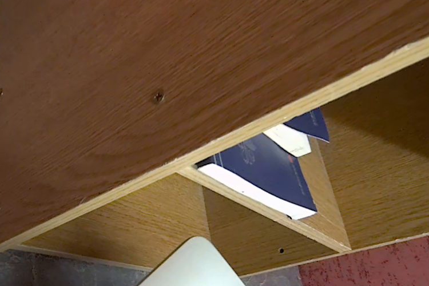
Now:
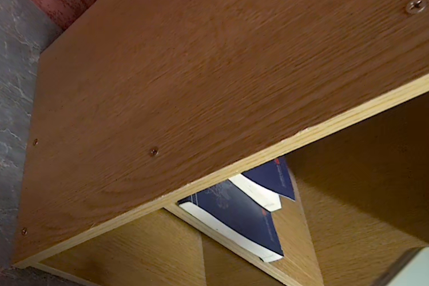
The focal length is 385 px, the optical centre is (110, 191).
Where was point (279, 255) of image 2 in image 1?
[312, 210]
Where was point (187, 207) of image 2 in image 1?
[207, 169]
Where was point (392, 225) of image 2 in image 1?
[425, 156]
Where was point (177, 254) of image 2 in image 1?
[178, 207]
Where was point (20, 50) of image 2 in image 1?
out of view
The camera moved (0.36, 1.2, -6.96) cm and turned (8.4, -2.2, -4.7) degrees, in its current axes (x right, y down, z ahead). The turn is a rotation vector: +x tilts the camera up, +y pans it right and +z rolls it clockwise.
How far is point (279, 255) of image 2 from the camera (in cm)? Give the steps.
Same point in image 1: (312, 210)
Lens distortion: small
With the camera's turn undone = (312, 210) rotated by (-8.4, 2.2, 4.7) degrees = (331, 286)
Parallax in x = 331 - 279 = 52 px
Pixels from centre = 331 - 110 = 221 px
Depth = (focal length * move right - pixels from centre * move ahead) / parallax = (385 * 0.36 - 221 * (-6.96)) / 52 = (138.6 - (-1538.16)) / 52 = 1676.76 / 52 = 32.2 cm
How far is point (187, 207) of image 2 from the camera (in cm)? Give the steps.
Same point in image 1: (207, 169)
Lens distortion: small
With the camera's turn undone = (207, 169) rotated by (-8.4, 2.2, 4.7) degrees = (222, 234)
Parallax in x = 222 - 187 = 35 px
Pixels from centre = 222 - 110 = 112 px
Depth = (focal length * move right - pixels from centre * move ahead) / parallax = (385 * 0.36 - 112 * (-6.96)) / 35 = (138.6 - (-779.52)) / 35 = 918.12 / 35 = 26.2 cm
